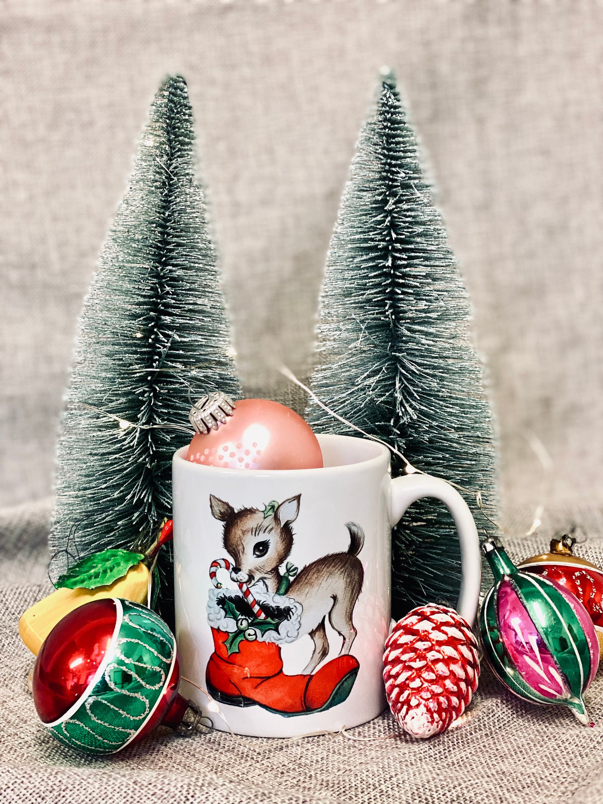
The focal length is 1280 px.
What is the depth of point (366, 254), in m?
0.558
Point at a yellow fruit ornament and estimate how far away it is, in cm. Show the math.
Position in the image: (92, 587)
Edge pixels: (18, 632), (171, 537)
Size in the image = sqrt((171 - 18)**2 + (632 - 537)**2) = 180 px
Physical size ~ 7.3 cm
Depth = focal length * physical size / size in the image = 1280 * 7.3 / 180 = 51.9 cm
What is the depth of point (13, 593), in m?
0.623
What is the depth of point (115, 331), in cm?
55.6
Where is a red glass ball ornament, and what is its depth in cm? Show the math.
Position in the image: (111, 678)
Edge pixels: (38, 656), (206, 719)
Size in the image = sqrt((206 - 38)**2 + (719 - 656)**2) = 179 px
Physical size ~ 6.4 cm
Depth = focal length * physical size / size in the image = 1280 * 6.4 / 179 = 45.8 cm
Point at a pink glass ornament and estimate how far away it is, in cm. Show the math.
Position in the image: (257, 440)
Edge pixels: (191, 441), (315, 437)
Size in the image = sqrt((315 - 191)**2 + (441 - 437)**2) = 124 px
Physical size ~ 4.8 cm
Depth = focal length * physical size / size in the image = 1280 * 4.8 / 124 = 49.5 cm
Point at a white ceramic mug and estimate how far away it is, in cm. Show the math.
Position in the image: (295, 584)
Edge pixels: (223, 729), (370, 442)
Size in the image = sqrt((370 - 223)**2 + (729 - 442)**2) = 322 px
Physical size ~ 12.2 cm
Depth = focal length * physical size / size in the image = 1280 * 12.2 / 322 = 48.5 cm
